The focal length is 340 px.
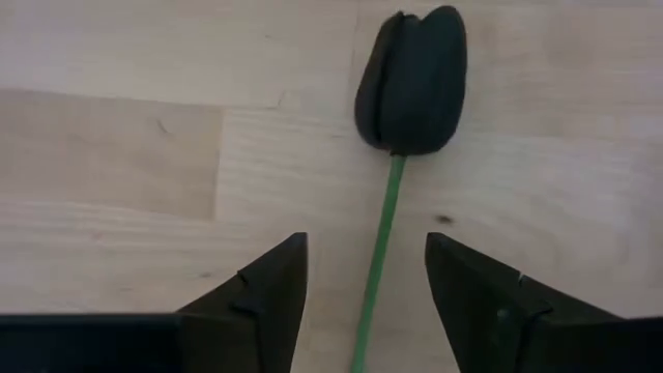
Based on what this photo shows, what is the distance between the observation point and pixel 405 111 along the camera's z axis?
4.21 inches

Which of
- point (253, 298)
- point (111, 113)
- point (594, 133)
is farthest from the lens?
point (111, 113)

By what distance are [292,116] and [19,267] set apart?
0.465 ft

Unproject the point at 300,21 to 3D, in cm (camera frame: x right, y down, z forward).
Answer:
(-1.3, -6.8, 13.6)

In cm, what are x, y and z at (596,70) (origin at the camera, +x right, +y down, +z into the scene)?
(9.5, -4.3, 12.1)

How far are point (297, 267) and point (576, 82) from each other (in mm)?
120

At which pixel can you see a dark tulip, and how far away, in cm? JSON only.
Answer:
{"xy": [411, 79], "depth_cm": 10.7}

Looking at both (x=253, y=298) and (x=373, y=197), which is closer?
(x=253, y=298)

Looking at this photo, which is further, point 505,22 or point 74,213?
point 74,213

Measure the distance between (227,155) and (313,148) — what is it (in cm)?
3.6

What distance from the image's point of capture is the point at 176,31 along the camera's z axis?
0.144 metres

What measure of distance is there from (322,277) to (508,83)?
0.102 m

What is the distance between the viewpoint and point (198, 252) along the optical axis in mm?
139

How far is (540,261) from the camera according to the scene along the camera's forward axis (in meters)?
0.122

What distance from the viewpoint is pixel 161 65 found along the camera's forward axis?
14.4 centimetres

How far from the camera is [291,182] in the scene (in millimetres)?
135

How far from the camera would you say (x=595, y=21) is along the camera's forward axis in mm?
122

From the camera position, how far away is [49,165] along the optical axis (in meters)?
0.150
